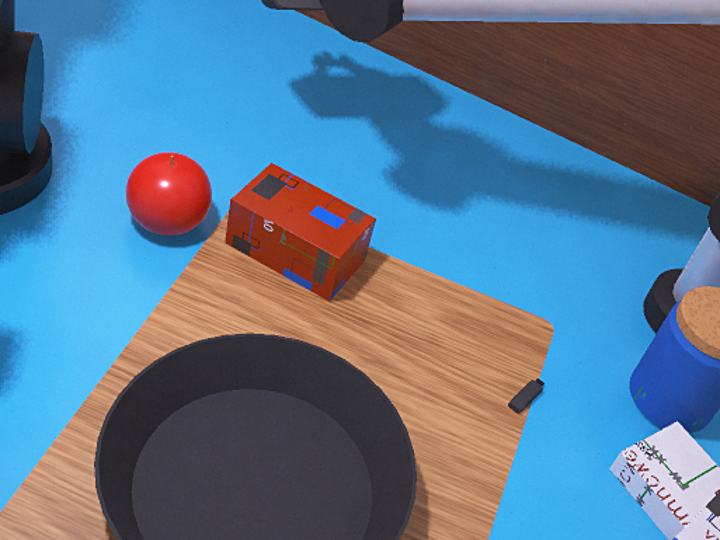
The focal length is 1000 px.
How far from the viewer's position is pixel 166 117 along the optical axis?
107.7 centimetres

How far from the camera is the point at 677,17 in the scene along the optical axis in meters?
0.780

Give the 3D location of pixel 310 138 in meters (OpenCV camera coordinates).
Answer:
(-0.054, -0.145, 1.098)

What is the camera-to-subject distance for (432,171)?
1098 mm

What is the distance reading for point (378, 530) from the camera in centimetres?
76.4

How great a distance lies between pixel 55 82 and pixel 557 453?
0.652 m

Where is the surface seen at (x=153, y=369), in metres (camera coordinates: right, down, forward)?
(-0.162, 0.078, 0.799)

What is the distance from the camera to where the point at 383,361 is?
0.902 metres

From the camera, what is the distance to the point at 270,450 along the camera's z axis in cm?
81.3

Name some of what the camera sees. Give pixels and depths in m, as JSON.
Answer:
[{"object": "box", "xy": [299, 230], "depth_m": 0.911}, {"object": "jar", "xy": [696, 358], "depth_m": 0.836}, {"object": "pan", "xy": [257, 464], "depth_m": 0.802}]

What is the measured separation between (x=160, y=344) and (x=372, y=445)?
0.204 m

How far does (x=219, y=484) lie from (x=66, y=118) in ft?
1.509

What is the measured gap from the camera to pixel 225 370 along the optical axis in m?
0.839

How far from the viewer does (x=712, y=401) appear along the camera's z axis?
2.848ft
